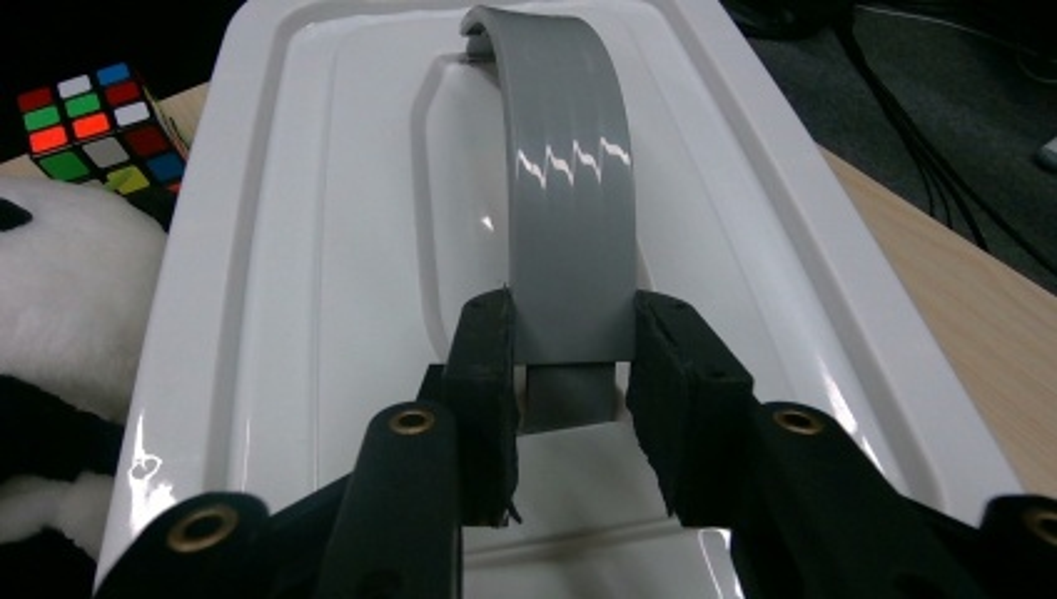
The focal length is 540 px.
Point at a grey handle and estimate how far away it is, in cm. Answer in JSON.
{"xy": [567, 210], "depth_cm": 10.4}
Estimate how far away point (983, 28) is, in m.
1.49
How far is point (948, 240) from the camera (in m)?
0.31
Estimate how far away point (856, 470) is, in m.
0.06
